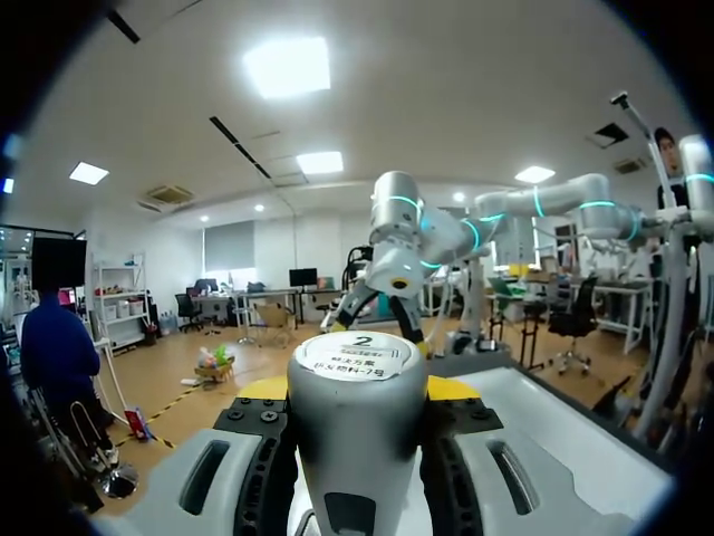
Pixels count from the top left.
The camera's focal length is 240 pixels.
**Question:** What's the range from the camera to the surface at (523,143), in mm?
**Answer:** 2230 mm

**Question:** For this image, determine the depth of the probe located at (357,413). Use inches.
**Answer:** 2.4 in

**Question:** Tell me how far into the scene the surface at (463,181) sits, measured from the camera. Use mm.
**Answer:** 3871 mm

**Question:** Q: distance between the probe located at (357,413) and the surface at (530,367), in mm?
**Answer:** 2550 mm

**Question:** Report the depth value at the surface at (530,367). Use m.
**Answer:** 1.785 m

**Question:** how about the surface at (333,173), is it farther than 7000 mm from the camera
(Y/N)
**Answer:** N

